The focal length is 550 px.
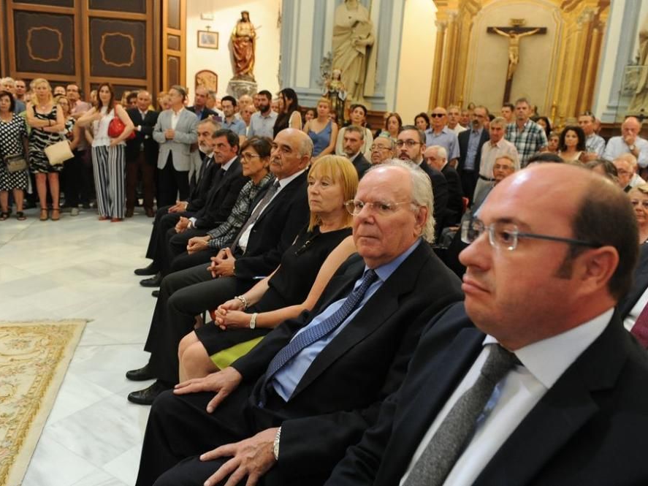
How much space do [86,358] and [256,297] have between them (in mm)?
1295

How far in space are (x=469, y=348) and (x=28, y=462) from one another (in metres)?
1.97

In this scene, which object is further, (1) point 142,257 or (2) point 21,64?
(2) point 21,64

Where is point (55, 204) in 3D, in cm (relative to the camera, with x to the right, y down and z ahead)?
(-331, -47, 678)

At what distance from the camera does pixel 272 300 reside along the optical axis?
253 centimetres

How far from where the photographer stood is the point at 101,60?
36.7ft

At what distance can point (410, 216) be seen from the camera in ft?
5.69

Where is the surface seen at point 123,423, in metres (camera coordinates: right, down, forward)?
(-0.95, 0.85, 2.60)

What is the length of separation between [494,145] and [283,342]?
13.8ft

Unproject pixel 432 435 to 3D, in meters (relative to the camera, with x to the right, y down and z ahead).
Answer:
(0.22, 0.40, 1.15)

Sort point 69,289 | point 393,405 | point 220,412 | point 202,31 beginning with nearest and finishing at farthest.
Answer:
point 393,405
point 220,412
point 69,289
point 202,31

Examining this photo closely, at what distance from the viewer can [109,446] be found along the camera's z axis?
240 cm

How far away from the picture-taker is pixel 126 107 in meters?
7.44

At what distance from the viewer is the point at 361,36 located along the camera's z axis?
8828 millimetres

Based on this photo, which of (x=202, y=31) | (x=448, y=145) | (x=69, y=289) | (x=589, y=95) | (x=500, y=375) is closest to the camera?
(x=500, y=375)

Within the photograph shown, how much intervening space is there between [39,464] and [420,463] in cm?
184

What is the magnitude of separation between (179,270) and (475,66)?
336 inches

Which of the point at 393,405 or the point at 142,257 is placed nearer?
the point at 393,405

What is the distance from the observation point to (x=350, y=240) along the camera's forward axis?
2.22 m

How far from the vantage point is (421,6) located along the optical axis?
34.3ft

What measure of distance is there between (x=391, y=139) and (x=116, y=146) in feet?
12.2

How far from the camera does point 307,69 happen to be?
9.08 meters

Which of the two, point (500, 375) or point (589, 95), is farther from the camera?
point (589, 95)
